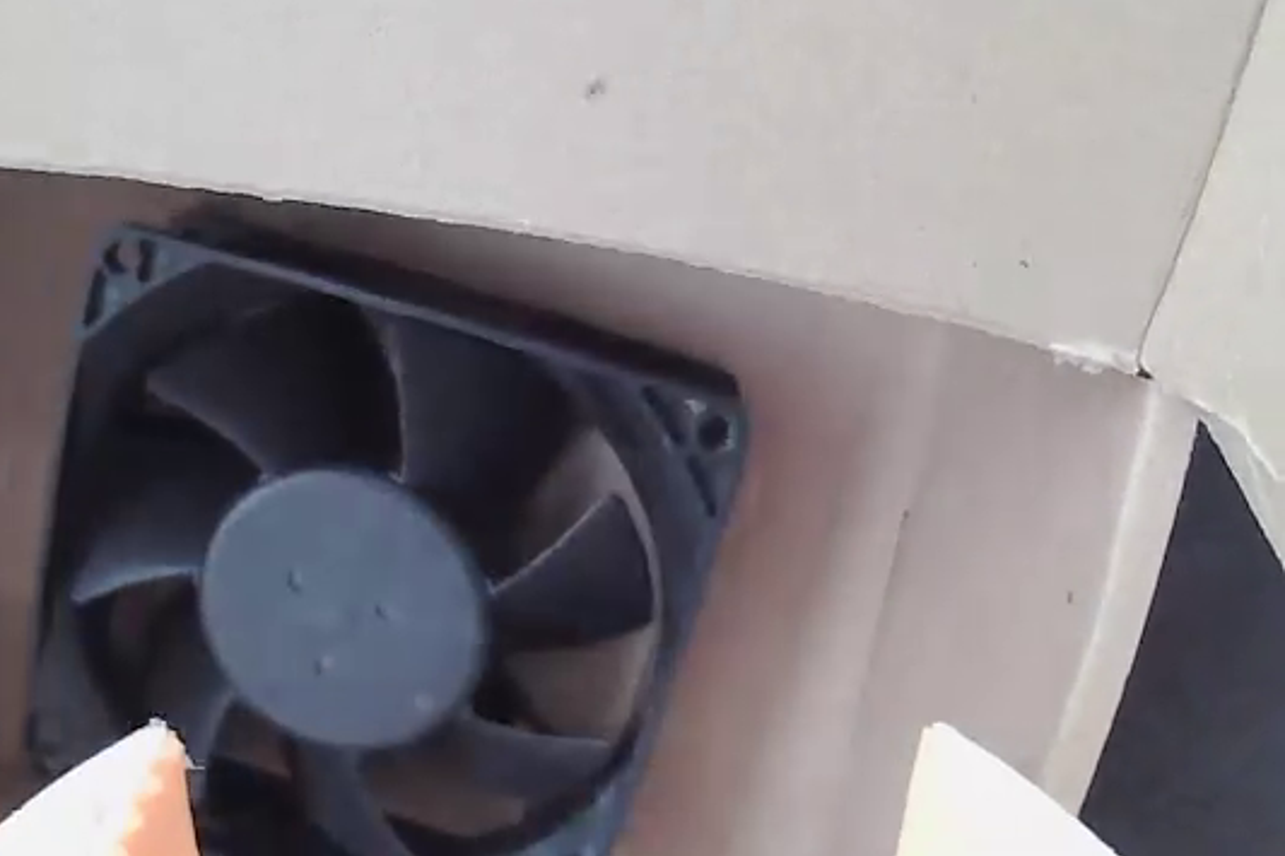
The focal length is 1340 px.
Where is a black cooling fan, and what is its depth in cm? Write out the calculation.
Position in the image: (377, 628)
Edges: (61, 479), (667, 681)
Size in pixels = √((667 - 61)² + (681 - 479)²) = 639 px
Actual size ≈ 9.7 cm
Distance = focal length × actual size / size in pixels = 1340 × 9.7 / 639 = 20.3 cm
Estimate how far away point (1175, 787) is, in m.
0.216
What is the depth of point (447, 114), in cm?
10.7
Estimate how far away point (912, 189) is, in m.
0.103
